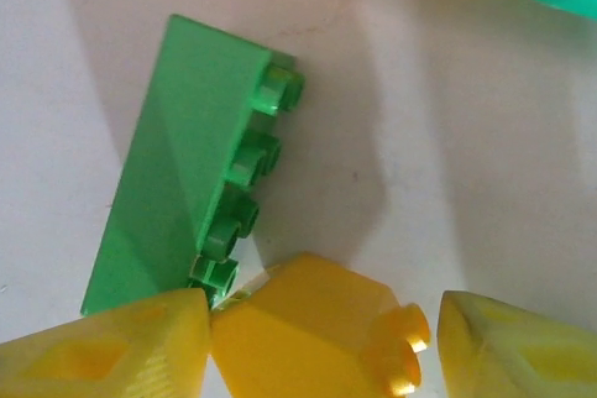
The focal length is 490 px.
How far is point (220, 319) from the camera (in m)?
0.09
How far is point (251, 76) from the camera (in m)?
0.09
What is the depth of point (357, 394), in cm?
8.5
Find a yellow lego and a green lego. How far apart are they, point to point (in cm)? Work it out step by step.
Yellow lego: at (313, 350), depth ≈ 8.7 cm
Green lego: at (203, 145), depth ≈ 8.9 cm
Gap across the image ≈ 4.2 cm
Depth gap = 8.9 - 8.7 = 0.2 cm
Distance = sqrt(gap across the image^2 + depth gap^2) = sqrt(4.2^2 + 0.2^2) = 4.2 cm
